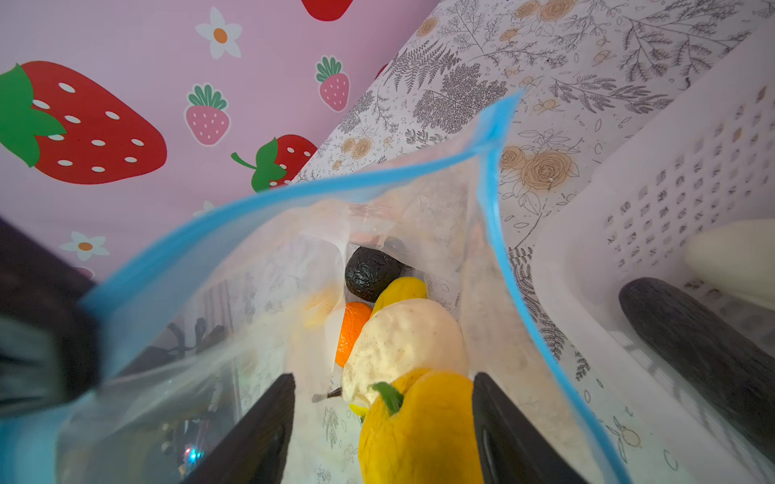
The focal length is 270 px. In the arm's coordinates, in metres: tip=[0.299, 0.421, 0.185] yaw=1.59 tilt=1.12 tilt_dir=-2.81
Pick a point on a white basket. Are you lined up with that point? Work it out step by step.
White basket: pixel (687, 178)
Going straight down, the gripper lands at: (413, 393)
Offset right in the picture ≈ 0.140 m
Offset up in the picture ≈ 0.093 m
Picture right, in the arm's axes = (cos(yaw), sin(yaw)) = (cos(1.59), sin(1.59)) = (-0.019, 1.000)
Picture up, in the arm's axes = (-sin(yaw), cos(yaw)) = (-1.000, -0.019)
Move = offset right · picture right + offset up · picture up = 0.140 · (-0.019, 1.000) + 0.093 · (-1.000, -0.019) = (-0.096, 0.138) m
Goal = tip + move = (0.299, 0.421) + (-0.096, 0.138) = (0.203, 0.559) m
Distance to move = √((-0.096)² + 0.138²) = 0.168 m
Lined up (within 0.02 m)? 0.168 ≥ 0.02, so no
